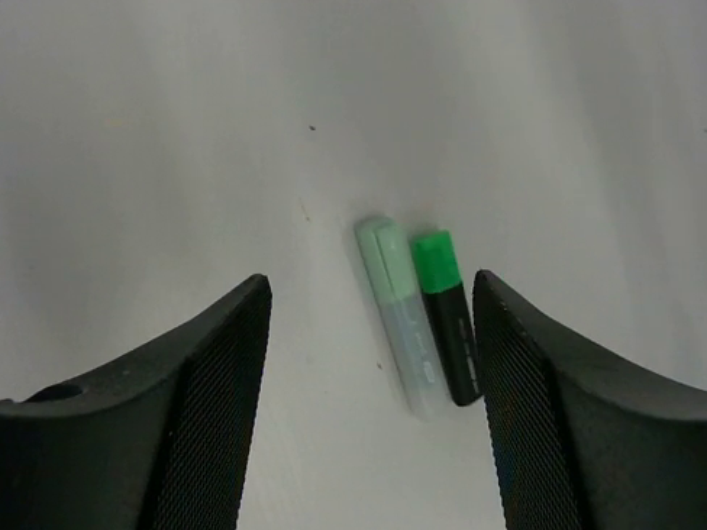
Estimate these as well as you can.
Depth to the pale mint green pen cap near <383, 244>, please.
[A] 22.0cm
[B] 15.4cm
[C] 31.5cm
=> C
Depth to the small green plastic cap near <433, 254>, please.
[A] 81.7cm
[B] 33.4cm
[C] 52.2cm
[D] 21.3cm
=> B
Determine the physical width of the small green plastic cap near <433, 254>.
[A] 1.2cm
[B] 2.4cm
[C] 0.6cm
[D] 4.7cm
=> B
Set the gripper width for the pale mint green pen cap near <383, 244>: how wide is it?
[A] 2.6cm
[B] 9.5cm
[C] 18.0cm
[D] 5.0cm
=> A
Determine the length of the pale mint green pen cap near <383, 244>.
[A] 4.9cm
[B] 10.3cm
[C] 21.6cm
=> A
